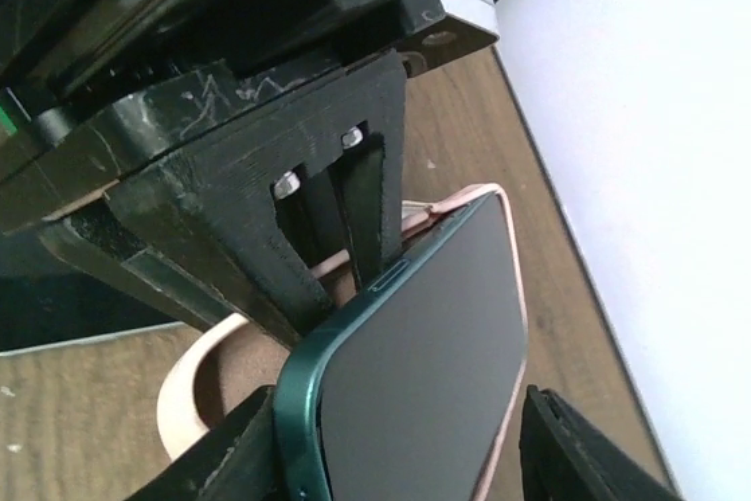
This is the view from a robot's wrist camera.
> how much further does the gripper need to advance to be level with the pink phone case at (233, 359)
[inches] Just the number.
0.4
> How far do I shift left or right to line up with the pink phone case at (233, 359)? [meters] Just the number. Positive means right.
-0.036
